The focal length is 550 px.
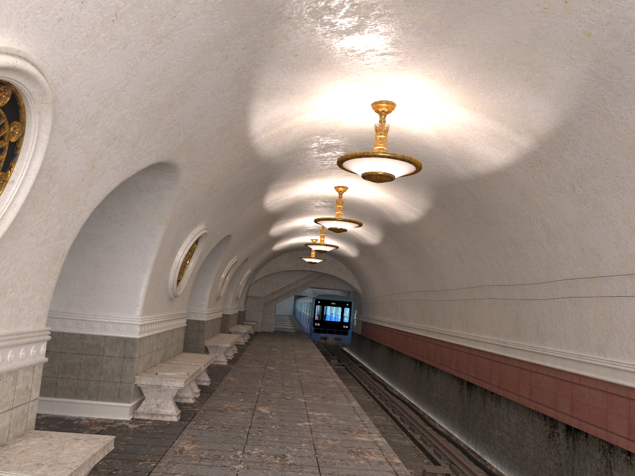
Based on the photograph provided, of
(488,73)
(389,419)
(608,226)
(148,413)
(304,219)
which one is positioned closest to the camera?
(488,73)

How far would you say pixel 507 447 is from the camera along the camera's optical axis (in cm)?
919

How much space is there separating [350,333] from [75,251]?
22.5 metres

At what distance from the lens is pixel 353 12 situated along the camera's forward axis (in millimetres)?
4423

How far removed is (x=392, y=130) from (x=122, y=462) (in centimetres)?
513

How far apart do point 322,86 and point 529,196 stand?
314 centimetres

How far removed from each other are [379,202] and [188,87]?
26.1 ft

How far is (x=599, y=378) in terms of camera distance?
21.4ft

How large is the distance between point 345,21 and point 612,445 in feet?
18.4

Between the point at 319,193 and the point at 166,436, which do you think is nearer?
the point at 166,436

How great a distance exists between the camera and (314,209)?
46.4ft

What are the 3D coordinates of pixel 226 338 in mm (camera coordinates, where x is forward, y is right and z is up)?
(13984, -2326, -2562)

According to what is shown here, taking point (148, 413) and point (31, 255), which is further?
point (148, 413)

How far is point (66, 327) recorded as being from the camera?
670 cm

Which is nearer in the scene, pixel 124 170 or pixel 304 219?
pixel 124 170

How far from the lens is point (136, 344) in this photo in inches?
265

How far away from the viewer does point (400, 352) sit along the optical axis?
17.9 metres

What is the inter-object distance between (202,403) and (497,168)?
5283 mm

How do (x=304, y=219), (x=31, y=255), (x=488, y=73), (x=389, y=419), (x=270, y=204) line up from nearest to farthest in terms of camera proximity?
(x=31, y=255)
(x=488, y=73)
(x=270, y=204)
(x=389, y=419)
(x=304, y=219)

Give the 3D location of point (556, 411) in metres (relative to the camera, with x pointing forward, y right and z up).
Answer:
(7.52, 3.27, -2.37)

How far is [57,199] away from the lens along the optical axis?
12.1ft

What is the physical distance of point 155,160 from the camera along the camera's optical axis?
16.5 feet

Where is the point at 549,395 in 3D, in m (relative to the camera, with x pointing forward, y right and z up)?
(7.76, 3.27, -2.22)
